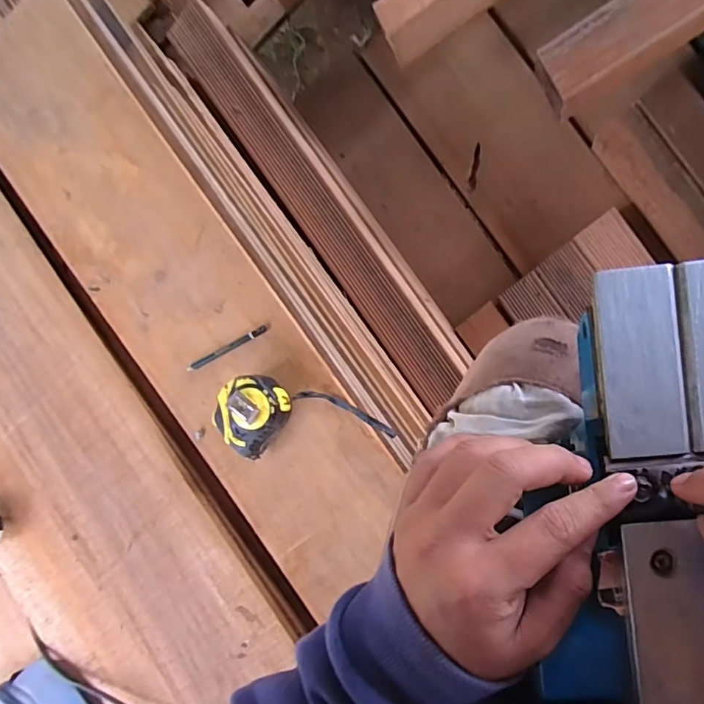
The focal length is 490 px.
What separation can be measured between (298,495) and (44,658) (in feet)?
1.620

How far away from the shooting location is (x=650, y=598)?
187 mm

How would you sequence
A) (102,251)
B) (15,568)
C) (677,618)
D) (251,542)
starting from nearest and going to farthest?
(677,618) → (251,542) → (102,251) → (15,568)

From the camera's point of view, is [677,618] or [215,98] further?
[215,98]

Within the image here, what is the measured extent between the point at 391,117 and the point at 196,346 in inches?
21.01

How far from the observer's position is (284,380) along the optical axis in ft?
1.874

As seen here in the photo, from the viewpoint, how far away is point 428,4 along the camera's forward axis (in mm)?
678

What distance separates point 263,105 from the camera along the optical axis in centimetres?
80.2

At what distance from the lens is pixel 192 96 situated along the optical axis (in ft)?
2.546

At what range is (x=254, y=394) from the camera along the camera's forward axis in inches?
21.12

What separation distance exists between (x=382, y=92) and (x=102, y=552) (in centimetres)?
81.4

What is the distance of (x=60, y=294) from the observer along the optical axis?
26.79 inches

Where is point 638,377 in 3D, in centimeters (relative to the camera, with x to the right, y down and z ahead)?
(13.3, 1.2, 21.2)

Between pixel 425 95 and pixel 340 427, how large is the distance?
611 millimetres

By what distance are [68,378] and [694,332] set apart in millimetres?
668

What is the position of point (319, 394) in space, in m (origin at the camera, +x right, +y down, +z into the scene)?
(-0.030, 0.051, 0.544)

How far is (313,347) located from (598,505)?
411 mm

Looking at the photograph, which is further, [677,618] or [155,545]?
[155,545]

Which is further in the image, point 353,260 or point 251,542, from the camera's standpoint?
point 353,260

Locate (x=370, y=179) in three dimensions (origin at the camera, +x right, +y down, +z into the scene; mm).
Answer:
(43, -276, 899)

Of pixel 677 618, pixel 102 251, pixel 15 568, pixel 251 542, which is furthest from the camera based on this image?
pixel 15 568

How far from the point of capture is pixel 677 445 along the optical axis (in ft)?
0.663

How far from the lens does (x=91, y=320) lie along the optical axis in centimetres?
67.2
